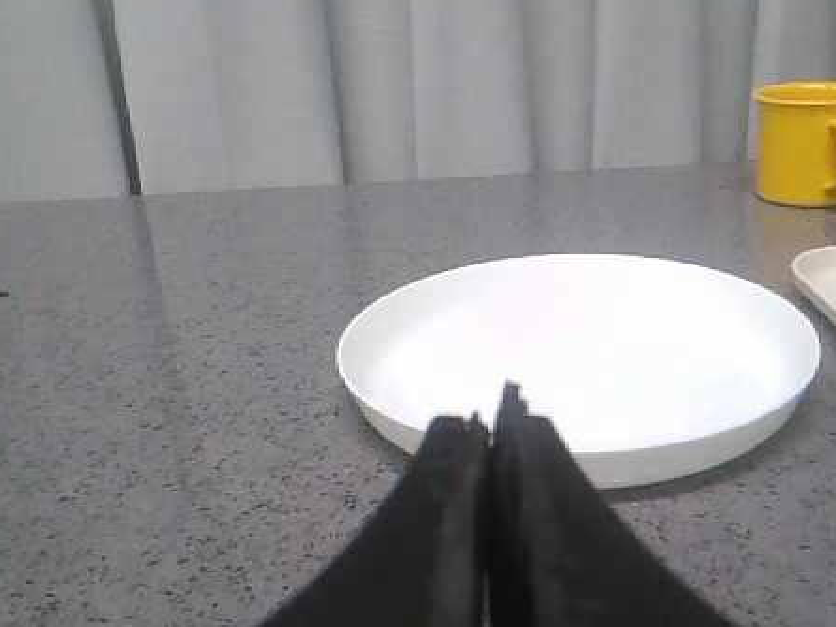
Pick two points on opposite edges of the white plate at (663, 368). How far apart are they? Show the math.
Actual span ≈ 17.1 cm
Edges: (339, 370), (814, 370)
Span in pixels = 814 − 339 = 475 px
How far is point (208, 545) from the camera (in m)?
0.28
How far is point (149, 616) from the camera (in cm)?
25.0
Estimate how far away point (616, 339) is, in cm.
40.2
